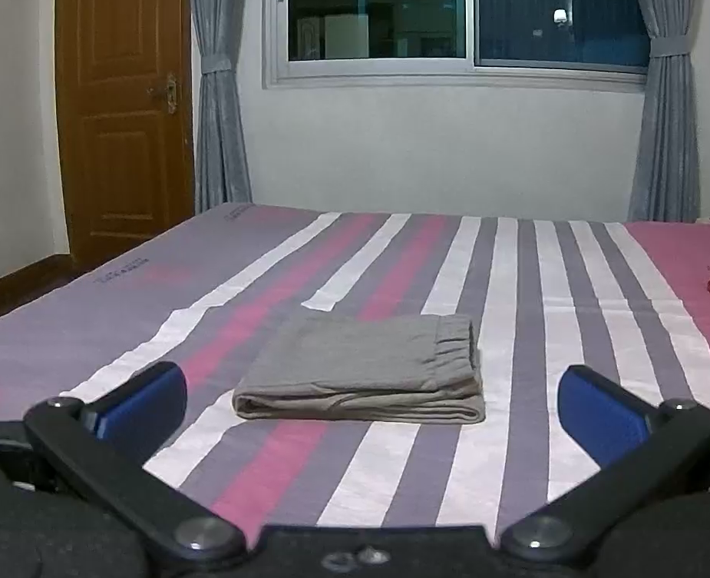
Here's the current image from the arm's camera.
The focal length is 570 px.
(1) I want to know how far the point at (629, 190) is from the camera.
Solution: The point at (629, 190) sits about 2.07m away.
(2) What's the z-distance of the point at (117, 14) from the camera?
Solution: It's roughly 2.16m from the lens.
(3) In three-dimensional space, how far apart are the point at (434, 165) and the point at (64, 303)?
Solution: Somewhere around 1.59m.
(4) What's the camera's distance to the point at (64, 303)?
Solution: Looks like 0.97m.
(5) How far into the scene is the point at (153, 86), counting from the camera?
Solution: Close to 2.24m.
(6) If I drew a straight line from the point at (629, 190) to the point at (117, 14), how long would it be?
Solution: Estimated: 2.35m.
